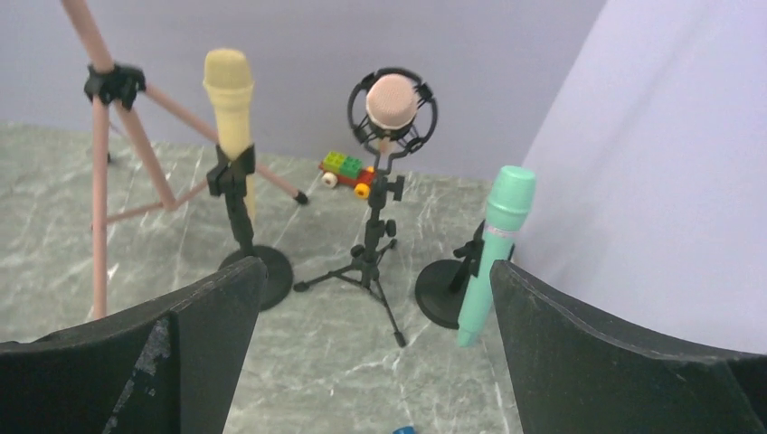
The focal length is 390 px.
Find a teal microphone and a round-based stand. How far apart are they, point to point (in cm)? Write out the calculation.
Teal microphone: pixel (512, 192), depth ≈ 39.0 cm
Round-based stand: pixel (440, 302), depth ≈ 58.3 cm
Difference across the image ≈ 15.9 cm
Depth difference = 58.3 - 39.0 = 19.3 cm
Distance = √(difference across the image² + depth difference²) = √(15.9² + 19.3²) = 25.0 cm
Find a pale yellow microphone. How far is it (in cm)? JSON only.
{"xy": [227, 81], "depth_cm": 39.2}
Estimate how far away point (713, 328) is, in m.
0.32
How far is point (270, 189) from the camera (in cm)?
70.2
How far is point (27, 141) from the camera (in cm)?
70.2
